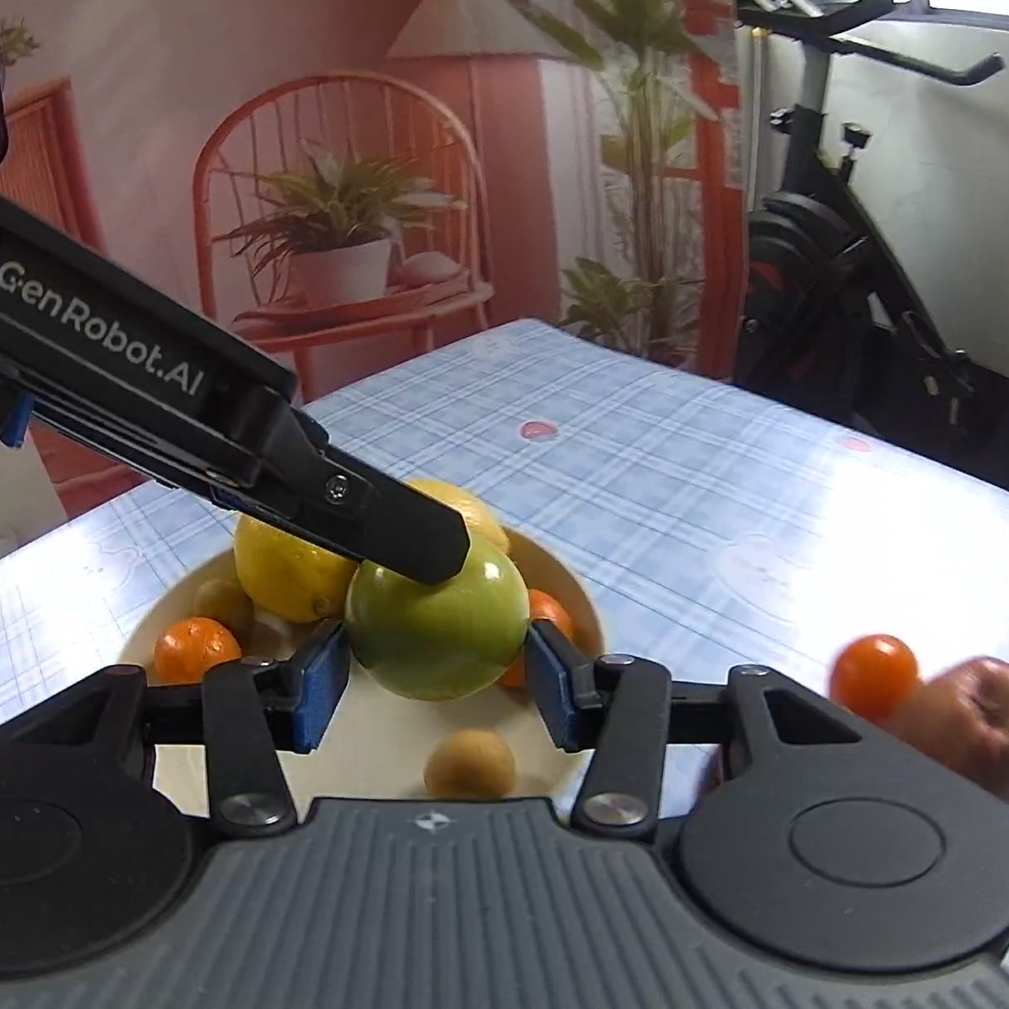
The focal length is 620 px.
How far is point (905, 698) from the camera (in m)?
0.15
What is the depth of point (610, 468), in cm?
35.2
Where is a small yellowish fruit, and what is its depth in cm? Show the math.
Position in the image: (223, 597)
Endpoints: (196, 589), (255, 620)
Size in pixels = sqrt((255 - 196)**2 + (620 - 589)**2) = 67 px
Real size ~ 2.9 cm
Distance from the camera = focal length * real size / size in pixels = 620 * 2.9 / 67 = 26.8 cm
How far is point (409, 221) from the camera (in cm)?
80.6
